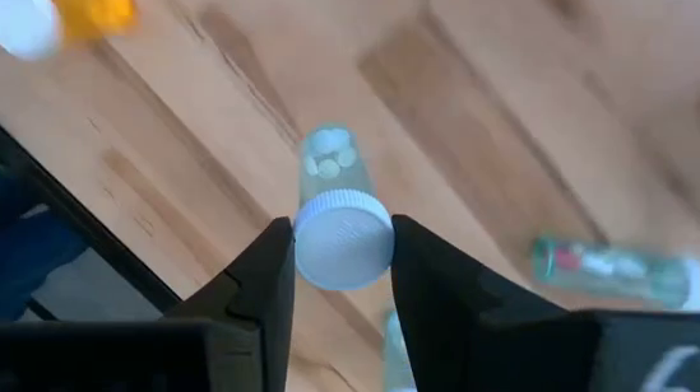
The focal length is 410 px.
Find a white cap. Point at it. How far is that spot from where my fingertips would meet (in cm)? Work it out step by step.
Where the fingertips would meet: pixel (343, 233), depth ≈ 10.9 cm
White cap: pixel (344, 234), depth ≈ 9.6 cm
Ahead = object depth - fingertip depth = 9.6 - 10.9 = -1.3 cm
Right of the fingertips ≈ -0.1 cm
Down from the fingertips ≈ -0.2 cm
Total distance = √(ahead² + right² + down²) = √((-1.3)² + (-0.1)² + (-0.2)²) = 1.3 cm
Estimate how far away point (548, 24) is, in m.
0.17
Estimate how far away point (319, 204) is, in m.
0.10
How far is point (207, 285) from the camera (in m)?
0.07
